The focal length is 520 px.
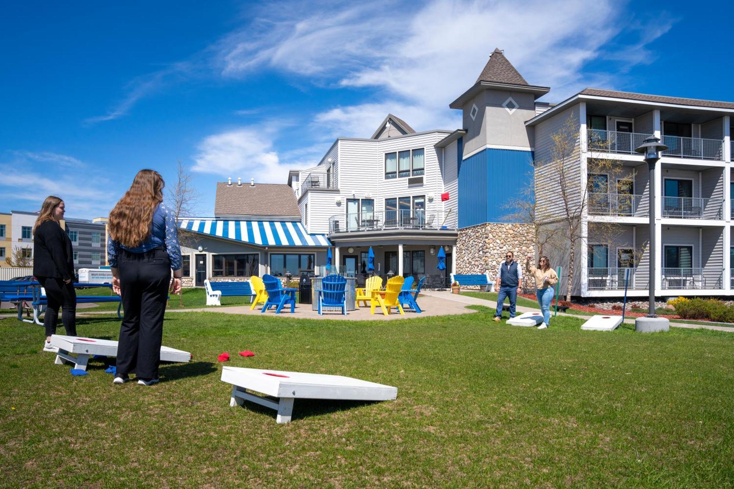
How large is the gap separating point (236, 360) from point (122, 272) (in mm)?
1927

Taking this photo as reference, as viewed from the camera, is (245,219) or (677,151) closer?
(677,151)

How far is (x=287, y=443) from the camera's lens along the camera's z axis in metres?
3.47

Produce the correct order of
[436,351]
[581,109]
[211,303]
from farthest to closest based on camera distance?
[581,109] > [211,303] > [436,351]

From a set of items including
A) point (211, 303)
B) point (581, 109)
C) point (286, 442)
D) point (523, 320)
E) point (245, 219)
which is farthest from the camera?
point (245, 219)

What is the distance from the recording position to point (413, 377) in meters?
5.48

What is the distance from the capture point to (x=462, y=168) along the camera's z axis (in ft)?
99.7

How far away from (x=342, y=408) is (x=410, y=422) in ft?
2.21

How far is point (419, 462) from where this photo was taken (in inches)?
124

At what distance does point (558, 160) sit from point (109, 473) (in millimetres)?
25474

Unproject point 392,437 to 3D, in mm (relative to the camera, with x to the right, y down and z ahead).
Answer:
(179, 1332, 3605)

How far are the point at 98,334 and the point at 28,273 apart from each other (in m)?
36.6

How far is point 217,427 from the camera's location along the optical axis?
12.3ft

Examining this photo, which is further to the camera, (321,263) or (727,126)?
(321,263)

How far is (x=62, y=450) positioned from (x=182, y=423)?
79cm

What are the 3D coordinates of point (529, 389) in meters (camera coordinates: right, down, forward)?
(1.55, 1.38, 4.98)

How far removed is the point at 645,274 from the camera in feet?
86.1

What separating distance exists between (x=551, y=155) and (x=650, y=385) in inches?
912

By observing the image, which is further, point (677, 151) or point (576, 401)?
point (677, 151)

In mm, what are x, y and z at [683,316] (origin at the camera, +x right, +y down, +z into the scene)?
(11088, 2507, 18297)

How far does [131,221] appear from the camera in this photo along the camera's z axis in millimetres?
4855

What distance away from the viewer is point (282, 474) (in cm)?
297

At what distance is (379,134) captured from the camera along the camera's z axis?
129 feet
